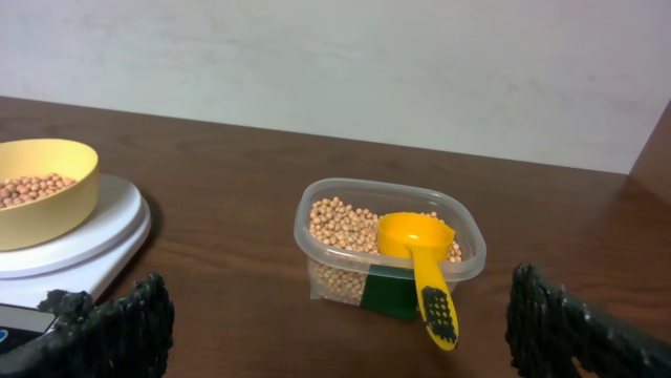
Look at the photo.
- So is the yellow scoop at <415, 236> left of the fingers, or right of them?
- Right.
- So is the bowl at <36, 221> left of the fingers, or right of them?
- Left.
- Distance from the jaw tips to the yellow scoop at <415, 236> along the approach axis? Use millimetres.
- 181 mm.
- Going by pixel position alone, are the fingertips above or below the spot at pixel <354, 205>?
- Below.
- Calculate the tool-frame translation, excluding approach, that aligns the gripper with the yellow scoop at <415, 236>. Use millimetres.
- Right by 71 mm; down by 91 mm.
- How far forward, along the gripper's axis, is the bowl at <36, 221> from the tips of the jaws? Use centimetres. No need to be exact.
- 14 cm.
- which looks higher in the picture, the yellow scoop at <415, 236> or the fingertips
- The yellow scoop at <415, 236>.
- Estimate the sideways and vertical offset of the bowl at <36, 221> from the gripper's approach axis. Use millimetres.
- Left by 217 mm; down by 53 mm.
